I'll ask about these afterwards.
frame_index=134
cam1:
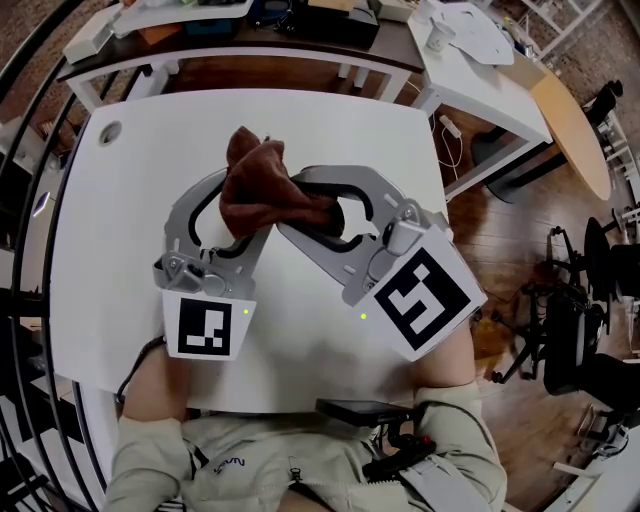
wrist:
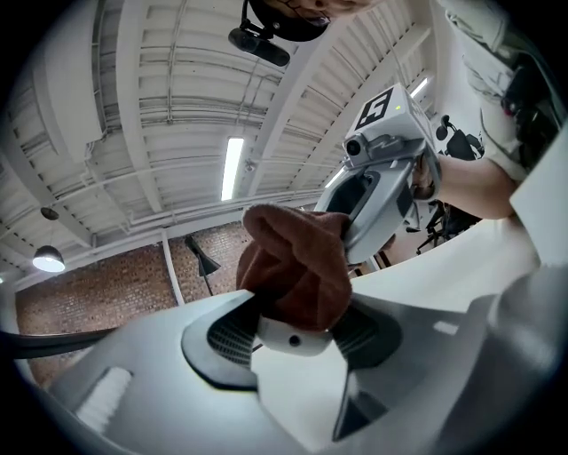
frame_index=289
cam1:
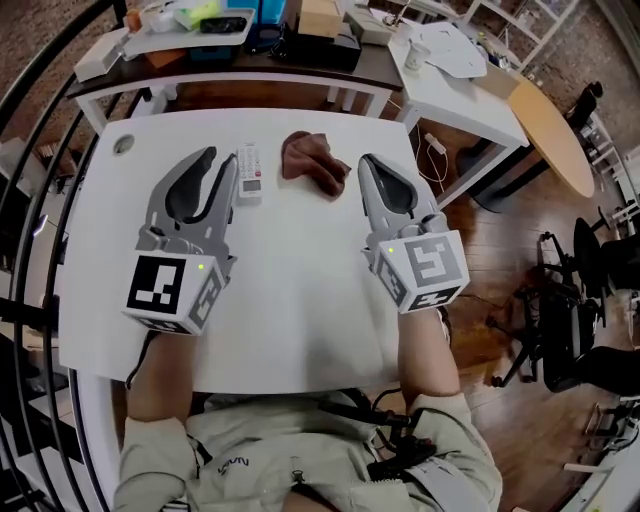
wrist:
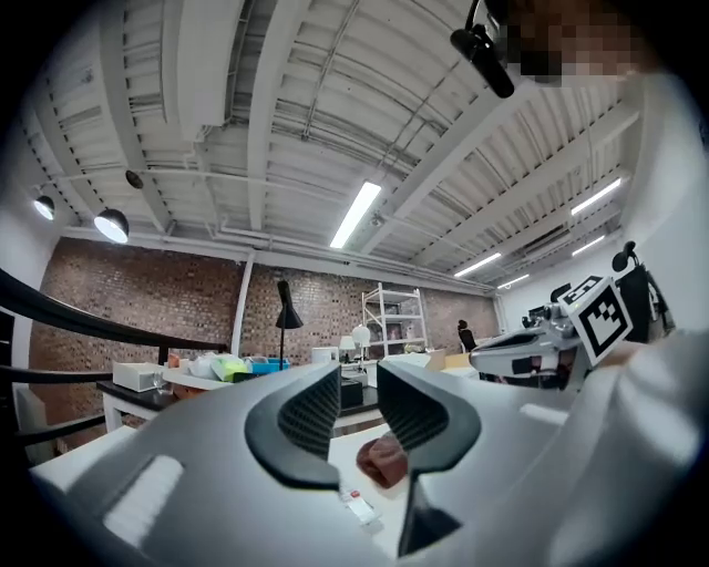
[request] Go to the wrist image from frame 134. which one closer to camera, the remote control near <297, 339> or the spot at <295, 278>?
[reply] remote control near <297, 339>
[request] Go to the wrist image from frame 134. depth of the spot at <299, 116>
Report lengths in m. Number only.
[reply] 2.08
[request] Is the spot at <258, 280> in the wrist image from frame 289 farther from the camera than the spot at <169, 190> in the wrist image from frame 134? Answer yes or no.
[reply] Yes.
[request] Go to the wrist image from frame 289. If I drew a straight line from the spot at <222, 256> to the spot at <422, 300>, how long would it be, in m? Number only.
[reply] 4.46
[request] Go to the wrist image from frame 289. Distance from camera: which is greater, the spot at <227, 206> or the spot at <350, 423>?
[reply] spot at <227, 206>
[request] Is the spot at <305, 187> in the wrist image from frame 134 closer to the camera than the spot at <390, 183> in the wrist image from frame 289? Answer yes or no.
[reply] No.
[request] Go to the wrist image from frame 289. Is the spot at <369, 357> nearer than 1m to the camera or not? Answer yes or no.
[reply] No.
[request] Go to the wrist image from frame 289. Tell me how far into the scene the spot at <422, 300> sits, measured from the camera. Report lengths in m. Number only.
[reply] 4.16
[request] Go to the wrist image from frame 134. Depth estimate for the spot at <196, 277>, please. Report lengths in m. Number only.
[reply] 2.14
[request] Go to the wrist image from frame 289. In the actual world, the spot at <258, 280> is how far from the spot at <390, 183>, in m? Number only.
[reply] 2.57
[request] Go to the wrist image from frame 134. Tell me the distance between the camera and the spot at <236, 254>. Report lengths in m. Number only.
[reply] 2.72
